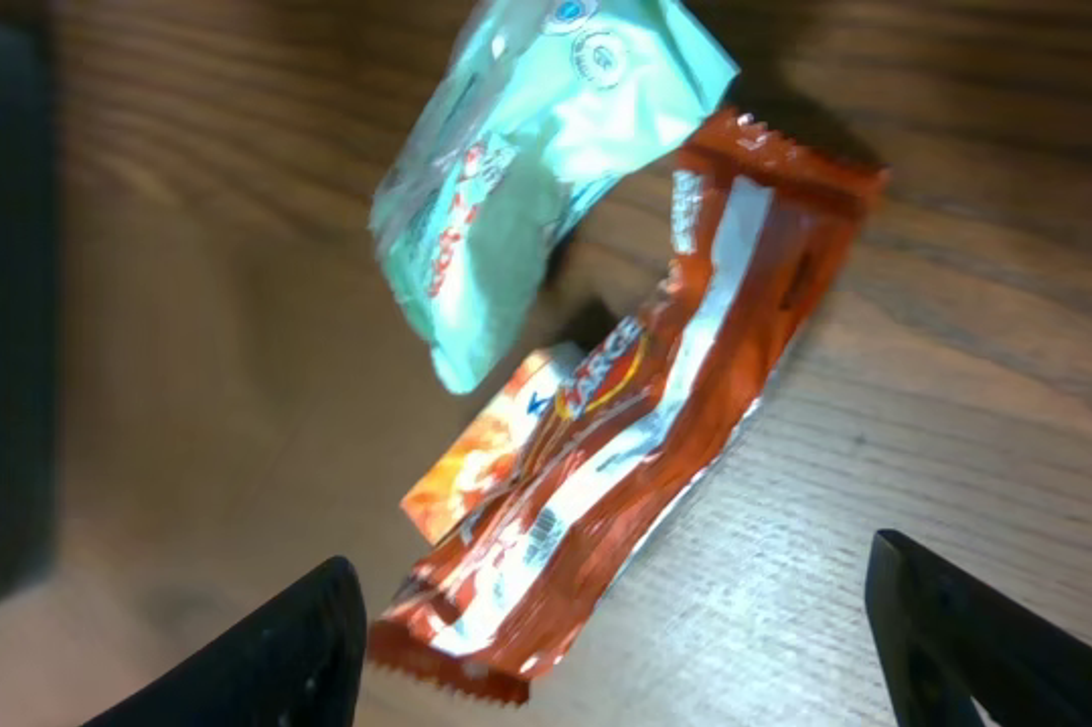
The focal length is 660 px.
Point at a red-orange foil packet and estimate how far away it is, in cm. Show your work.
Position in the image: (477, 626)
Endpoints: (453, 686), (801, 146)
Size in the image = √((801 - 453)² + (686 - 146)²) = 642 px
Actual size ≈ 16.2 cm
Distance = focal length · actual size / size in the image = 660 · 16.2 / 642 = 16.7 cm
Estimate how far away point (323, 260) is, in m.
0.250
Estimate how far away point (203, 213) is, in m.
0.279
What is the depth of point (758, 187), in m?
0.151
